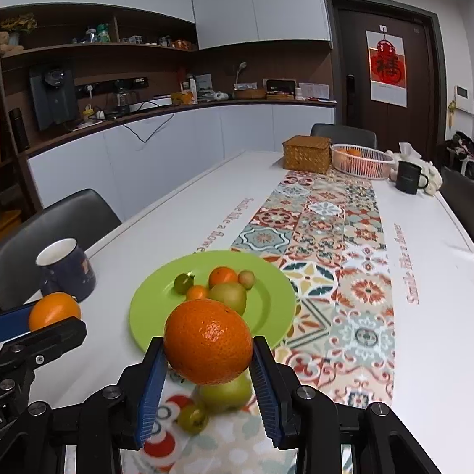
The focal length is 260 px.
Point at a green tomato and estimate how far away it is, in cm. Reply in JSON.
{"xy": [193, 417], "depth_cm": 20.7}
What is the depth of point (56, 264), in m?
0.335
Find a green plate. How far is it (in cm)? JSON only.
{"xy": [270, 300], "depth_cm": 32.9}
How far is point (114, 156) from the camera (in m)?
1.060
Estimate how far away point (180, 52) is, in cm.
149.6
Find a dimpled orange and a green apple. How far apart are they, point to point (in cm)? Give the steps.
Dimpled orange: at (207, 340), depth: about 9.4 cm
Green apple: at (233, 395), depth: about 20.6 cm
Offset in the image plane: about 8.3 cm
Depth offset = 20.6 - 9.4 = 11.2 cm
Total distance = sqrt(offset in the image plane^2 + depth offset^2) = sqrt(8.3^2 + 11.2^2) = 13.9 cm
